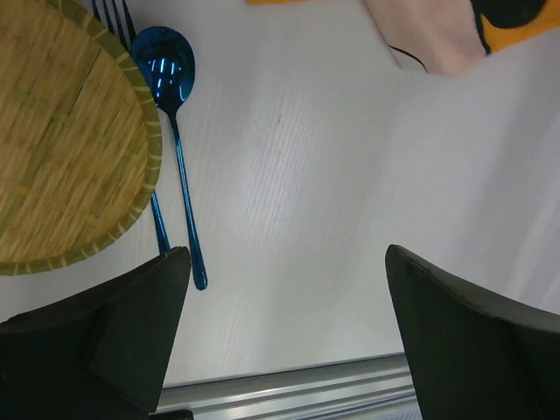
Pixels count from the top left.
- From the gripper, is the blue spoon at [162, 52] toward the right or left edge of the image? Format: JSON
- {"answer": "left"}
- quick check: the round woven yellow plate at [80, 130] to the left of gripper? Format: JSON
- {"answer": true}
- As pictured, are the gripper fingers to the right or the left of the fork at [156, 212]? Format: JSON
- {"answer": "right"}
